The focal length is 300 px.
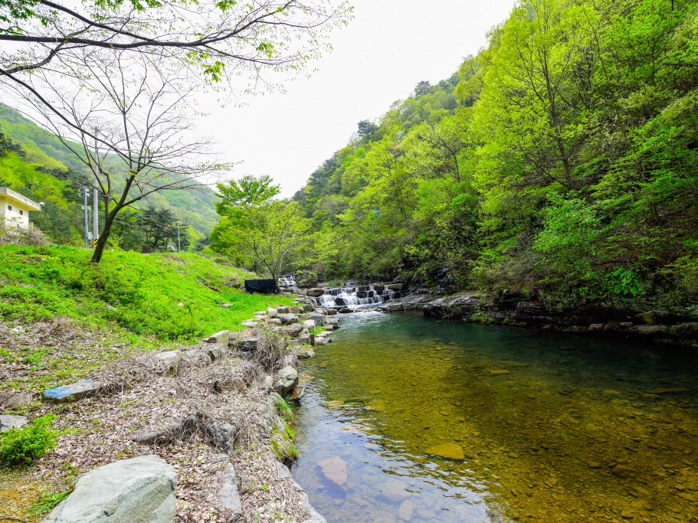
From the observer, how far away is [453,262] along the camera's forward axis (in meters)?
16.1

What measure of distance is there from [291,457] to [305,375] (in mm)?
2978

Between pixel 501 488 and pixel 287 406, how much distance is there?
120 inches

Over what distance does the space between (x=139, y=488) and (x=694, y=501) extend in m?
4.66

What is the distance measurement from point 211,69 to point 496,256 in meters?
11.2

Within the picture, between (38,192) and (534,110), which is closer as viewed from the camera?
(534,110)

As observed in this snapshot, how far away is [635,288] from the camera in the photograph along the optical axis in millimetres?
7631

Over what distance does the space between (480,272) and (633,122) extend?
6.67 meters

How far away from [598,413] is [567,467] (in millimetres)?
1666

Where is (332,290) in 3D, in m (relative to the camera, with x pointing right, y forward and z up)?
(-1.11, 20.84, -2.05)

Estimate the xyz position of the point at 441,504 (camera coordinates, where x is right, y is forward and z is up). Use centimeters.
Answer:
(92, 288, -239)

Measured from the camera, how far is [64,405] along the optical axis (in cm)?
307

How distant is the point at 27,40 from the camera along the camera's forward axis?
389 centimetres

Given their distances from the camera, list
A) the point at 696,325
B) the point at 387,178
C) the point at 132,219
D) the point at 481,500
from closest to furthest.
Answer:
the point at 481,500, the point at 696,325, the point at 387,178, the point at 132,219

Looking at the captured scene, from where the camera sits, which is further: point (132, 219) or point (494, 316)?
point (132, 219)

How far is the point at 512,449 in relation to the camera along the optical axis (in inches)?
143

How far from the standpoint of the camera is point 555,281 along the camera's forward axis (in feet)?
31.7

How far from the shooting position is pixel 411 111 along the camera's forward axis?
39.7m

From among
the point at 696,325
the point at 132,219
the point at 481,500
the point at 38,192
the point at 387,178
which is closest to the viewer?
the point at 481,500

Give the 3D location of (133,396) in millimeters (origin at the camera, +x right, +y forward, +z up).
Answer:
(-2395, 3415, -1510)

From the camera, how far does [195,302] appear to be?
942cm

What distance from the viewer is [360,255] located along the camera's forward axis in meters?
25.0

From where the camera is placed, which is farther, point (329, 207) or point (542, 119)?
point (329, 207)
